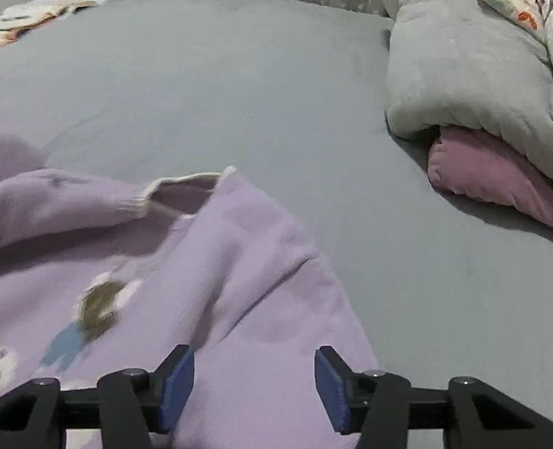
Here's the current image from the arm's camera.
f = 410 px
Question: I need the actual distance from the spot at pixel (310, 211) to the spot at pixel (375, 319), not the on-screen one. Roughly is fine.
Answer: That's roughly 15 centimetres.

Question: I need the actual distance from the spot at pixel (425, 193) to the spot at pixel (421, 294), not the on-screen one. Roughly is fine.
Answer: That's roughly 17 centimetres.

Question: I need the actual distance from the spot at pixel (502, 1) to the spot at pixel (214, 6), not the on-screen one. Roughly is fine.
Answer: That's roughly 89 centimetres.

Question: Can you tell if the spot at pixel (502, 1) is more than 28 centimetres away from the camera? Write 1 for yes and 0 for no.
Answer: 1

